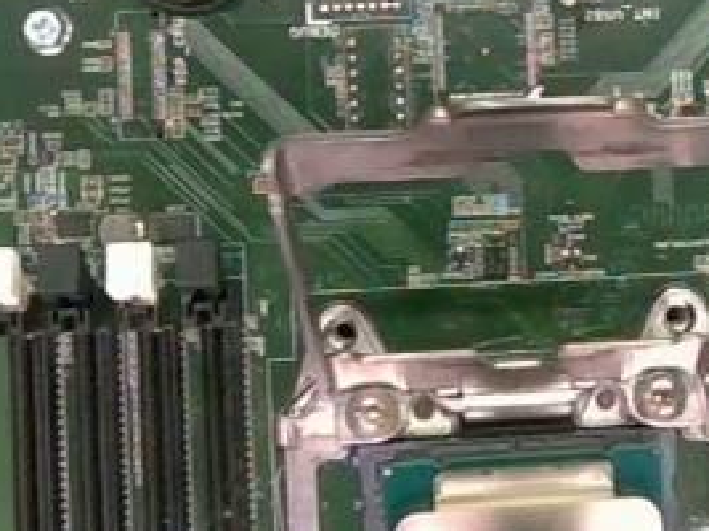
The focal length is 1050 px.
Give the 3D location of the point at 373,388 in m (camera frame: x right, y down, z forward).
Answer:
(0.003, 0.020, 0.173)

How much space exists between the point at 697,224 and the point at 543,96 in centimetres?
3.4

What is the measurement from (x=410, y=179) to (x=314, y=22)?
31mm

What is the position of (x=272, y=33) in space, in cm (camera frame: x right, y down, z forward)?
(-1.4, -3.9, 17.8)

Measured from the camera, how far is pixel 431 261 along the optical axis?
177 mm

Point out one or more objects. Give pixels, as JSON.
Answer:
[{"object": "load plate", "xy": [527, 136]}]

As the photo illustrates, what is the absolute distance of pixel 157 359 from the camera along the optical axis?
7.01 inches

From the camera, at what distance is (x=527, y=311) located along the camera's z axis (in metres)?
0.175

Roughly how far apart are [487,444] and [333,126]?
0.059 metres

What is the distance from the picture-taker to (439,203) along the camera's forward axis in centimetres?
17.6

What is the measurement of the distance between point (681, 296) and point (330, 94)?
2.68 inches

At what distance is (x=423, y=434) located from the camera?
6.83 inches

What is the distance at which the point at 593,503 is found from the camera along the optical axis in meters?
0.166

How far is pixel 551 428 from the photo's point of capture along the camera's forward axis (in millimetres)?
171

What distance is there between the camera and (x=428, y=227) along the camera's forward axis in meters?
0.177
